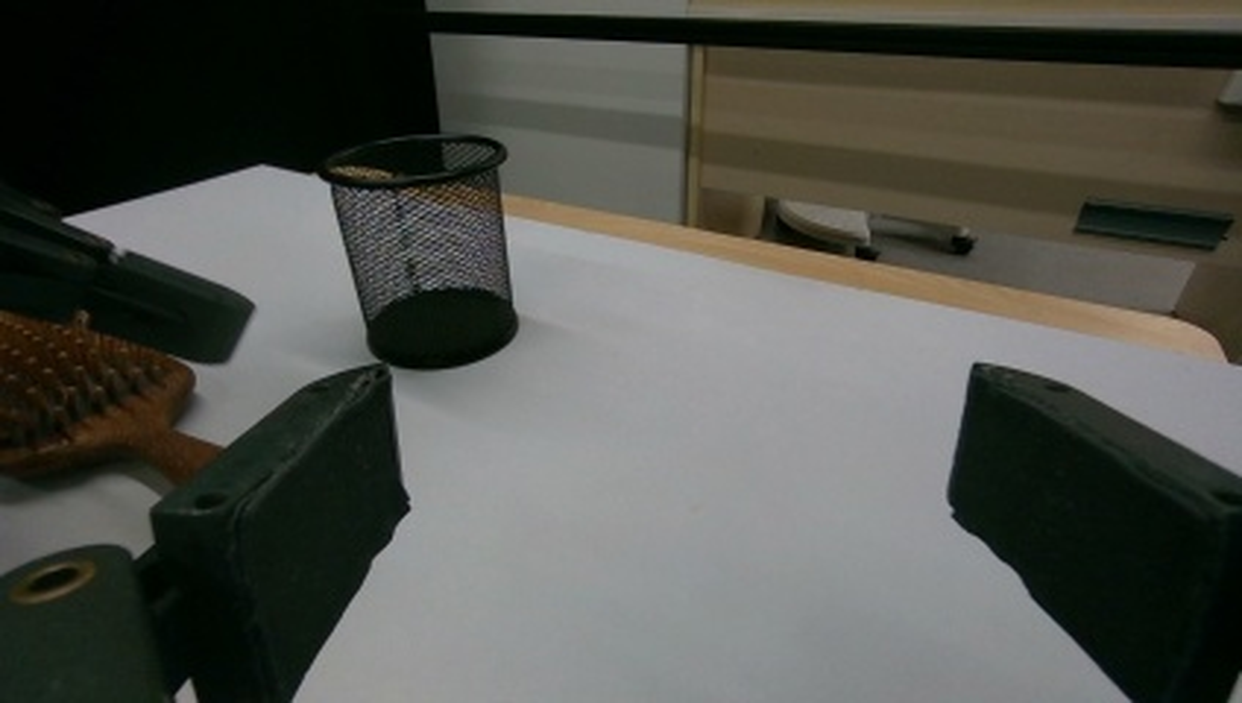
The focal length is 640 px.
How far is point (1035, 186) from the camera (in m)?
1.203
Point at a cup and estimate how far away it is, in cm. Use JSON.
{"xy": [423, 250], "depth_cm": 29.4}
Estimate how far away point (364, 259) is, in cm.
30.2
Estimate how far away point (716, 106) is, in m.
1.442
